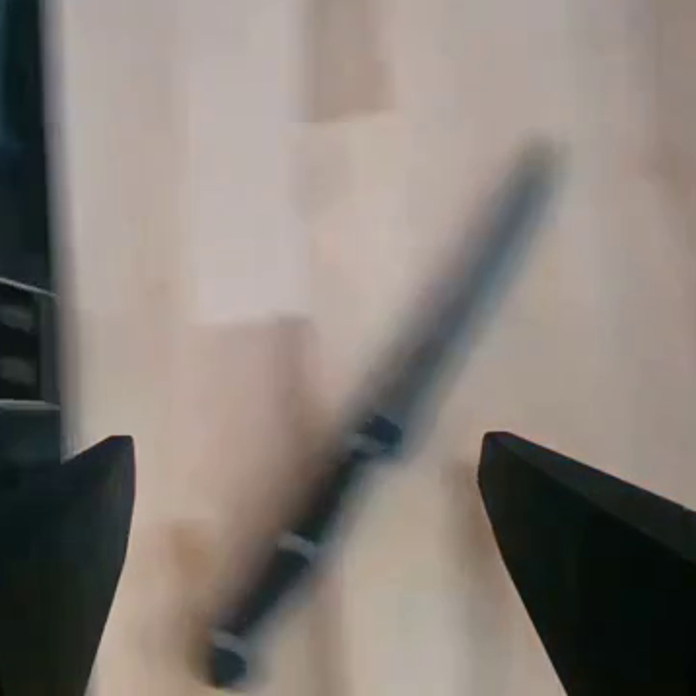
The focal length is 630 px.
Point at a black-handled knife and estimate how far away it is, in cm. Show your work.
Position in the image: (383, 428)
Endpoints: (365, 404), (416, 437)
Size in the image = sqrt((416 - 365)^2 + (437 - 404)^2) = 61 px
True size: about 2.0 cm
Distance = focal length * true size / size in the image = 630 * 2.0 / 61 = 20.7 cm
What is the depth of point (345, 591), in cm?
21.0
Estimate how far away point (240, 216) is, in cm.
23.3
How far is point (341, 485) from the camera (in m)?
0.20
